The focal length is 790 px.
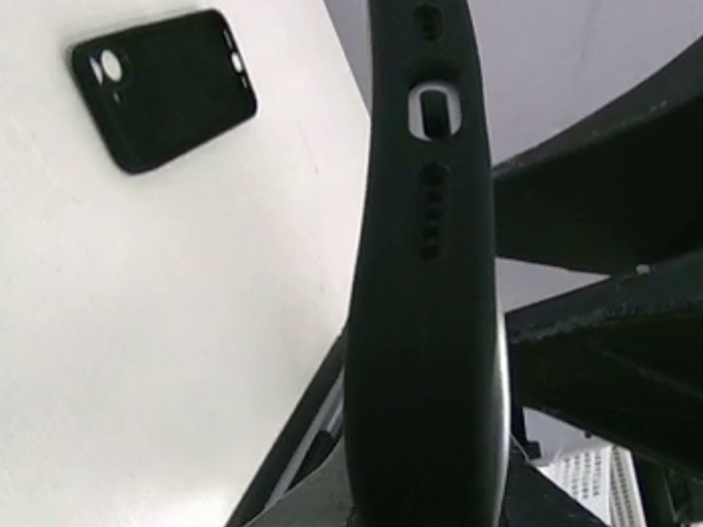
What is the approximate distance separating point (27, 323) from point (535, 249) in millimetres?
262

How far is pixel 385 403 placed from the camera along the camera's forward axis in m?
0.068

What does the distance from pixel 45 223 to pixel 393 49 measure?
0.354m

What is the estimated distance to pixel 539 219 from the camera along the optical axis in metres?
0.207

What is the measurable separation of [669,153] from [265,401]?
382 mm

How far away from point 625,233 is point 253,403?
0.351m

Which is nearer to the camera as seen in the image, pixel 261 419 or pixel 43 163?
pixel 43 163

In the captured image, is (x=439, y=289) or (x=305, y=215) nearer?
(x=439, y=289)

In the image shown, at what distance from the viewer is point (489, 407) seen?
68mm

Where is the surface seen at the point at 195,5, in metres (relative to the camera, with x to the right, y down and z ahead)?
(-0.102, -0.171, 0.554)

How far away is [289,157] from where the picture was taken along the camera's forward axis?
62.4 centimetres

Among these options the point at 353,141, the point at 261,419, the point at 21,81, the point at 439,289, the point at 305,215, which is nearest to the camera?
the point at 439,289

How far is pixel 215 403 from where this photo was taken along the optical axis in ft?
1.592

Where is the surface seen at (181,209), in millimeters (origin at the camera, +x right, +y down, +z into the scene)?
(-102, -32, 495)

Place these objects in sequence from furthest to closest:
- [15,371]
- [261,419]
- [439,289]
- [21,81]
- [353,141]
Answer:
[353,141], [261,419], [21,81], [15,371], [439,289]

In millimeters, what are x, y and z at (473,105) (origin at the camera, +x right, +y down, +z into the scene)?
(13, -16, 81)

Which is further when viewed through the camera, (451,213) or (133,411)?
(133,411)

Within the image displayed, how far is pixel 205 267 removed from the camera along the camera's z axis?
19.80 inches

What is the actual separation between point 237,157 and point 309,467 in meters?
0.222

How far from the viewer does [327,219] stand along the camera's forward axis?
0.657m

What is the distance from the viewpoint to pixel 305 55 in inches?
26.77

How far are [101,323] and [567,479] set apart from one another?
663 mm

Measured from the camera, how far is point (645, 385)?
17.5 centimetres
